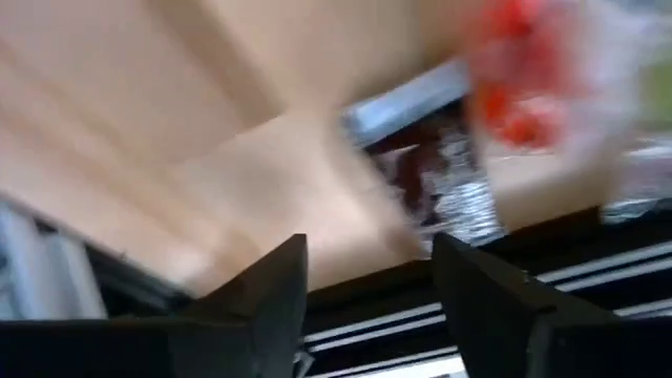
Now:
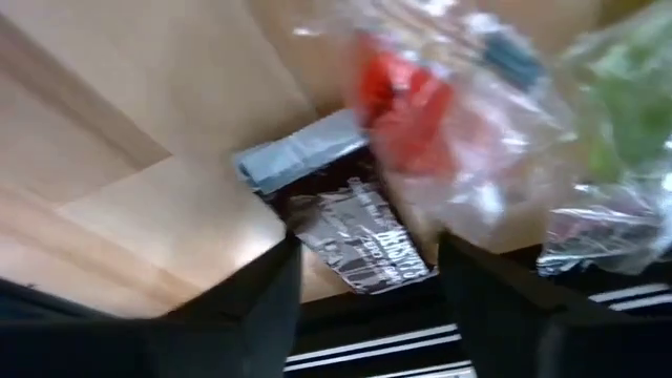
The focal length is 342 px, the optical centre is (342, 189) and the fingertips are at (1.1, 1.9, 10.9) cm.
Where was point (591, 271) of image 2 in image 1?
[663, 216]
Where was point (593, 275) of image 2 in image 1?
[663, 222]
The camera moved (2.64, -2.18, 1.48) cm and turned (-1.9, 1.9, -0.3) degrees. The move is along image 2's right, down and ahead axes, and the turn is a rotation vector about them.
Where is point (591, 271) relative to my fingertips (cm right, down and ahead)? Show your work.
Same point in image 1: (663, 216)
Lens distortion: small
Without the rotation = (663, 216) rotated by (1.9, -1.9, 0.3) degrees = (642, 206)
Shift in y = 206 - 271 = -65 px
Pixels from centre = 206 - 189 = 17 px
Depth = (focal length * move down - pixels from centre * move ahead) / shift = (342 * (-2.18) - 17 * 1.48) / (-65) = (-745.56 - 25.16) / (-65) = -770.72 / (-65) = 11.9 cm
Right of the camera = (x - centre x) * depth / focal length = (591 - 342) * 11.9 / 342 = 8.7 cm
Down from the camera = (y - centre y) * depth / focal length = (271 - 189) * 11.9 / 342 = 2.9 cm
Offset = (right, down, depth) - fingertips = (8.7, 2.9, 11.9) - (1.1, 1.9, 10.9) = (7.6, 1.0, 1.0) cm
Between the fingers? no
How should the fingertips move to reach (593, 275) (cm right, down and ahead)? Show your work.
Same point in image 1: (663, 222)
Lens distortion: small
Without the rotation = (663, 222) rotated by (1.9, -1.9, 0.3) degrees = (641, 211)
Shift in y = 211 - 275 = -64 px
Pixels from centre = 211 - 189 = 22 px
Depth = (focal length * move down - pixels from centre * move ahead) / shift = (342 * (-2.18) - 22 * 1.48) / (-64) = (-745.56 - 32.56) / (-64) = -778.12 / (-64) = 12.2 cm
Right of the camera = (x - centre x) * depth / focal length = (593 - 342) * 12.2 / 342 = 9.0 cm
Down from the camera = (y - centre y) * depth / focal length = (275 - 189) * 12.2 / 342 = 3.1 cm
Offset = (right, down, depth) - fingertips = (9.0, 3.1, 12.2) - (1.1, 1.9, 10.9) = (7.9, 1.2, 1.3) cm
Between the fingers? no
